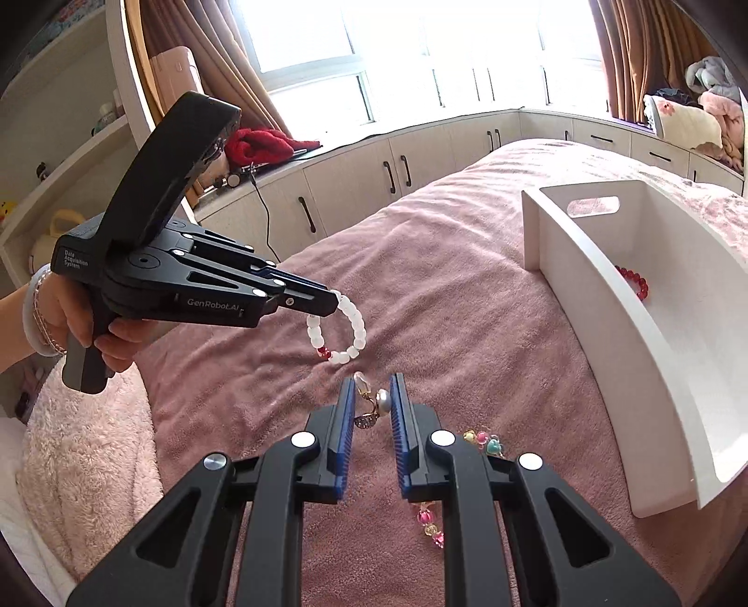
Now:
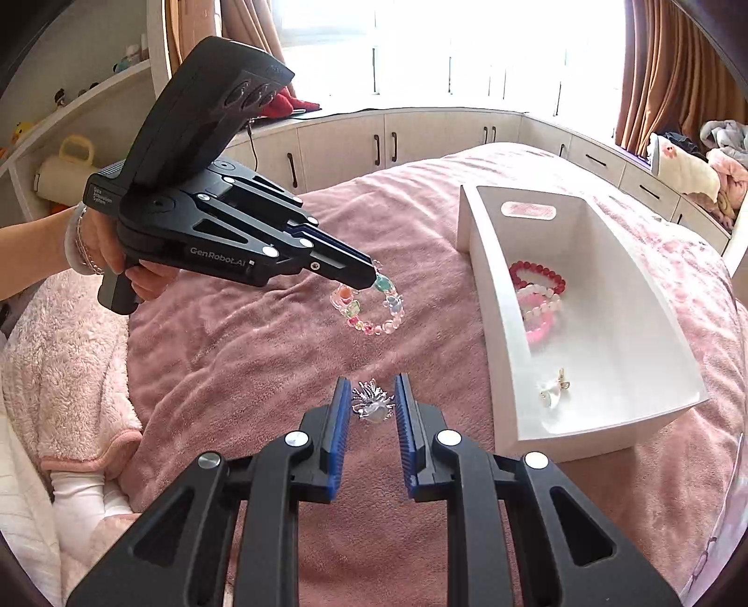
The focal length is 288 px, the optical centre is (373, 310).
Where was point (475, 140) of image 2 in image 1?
[481, 147]
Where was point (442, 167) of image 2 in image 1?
[472, 179]
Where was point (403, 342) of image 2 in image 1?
[506, 401]
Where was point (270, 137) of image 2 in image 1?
[276, 183]
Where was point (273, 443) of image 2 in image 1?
on the gripper
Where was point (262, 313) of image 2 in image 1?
[315, 393]
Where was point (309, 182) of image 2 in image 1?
[327, 224]
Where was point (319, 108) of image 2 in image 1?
[319, 145]
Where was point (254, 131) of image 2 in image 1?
[258, 180]
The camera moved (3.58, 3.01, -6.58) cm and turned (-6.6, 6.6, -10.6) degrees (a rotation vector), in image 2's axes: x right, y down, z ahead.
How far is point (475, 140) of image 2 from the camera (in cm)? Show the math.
Same point in image 1: (481, 147)
Lens distortion: too large to triangulate
Estimated depth: about 122.4 cm
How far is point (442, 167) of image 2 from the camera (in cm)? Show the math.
Same point in image 1: (472, 179)
Lens distortion: too large to triangulate
Estimated depth: about 54.3 cm
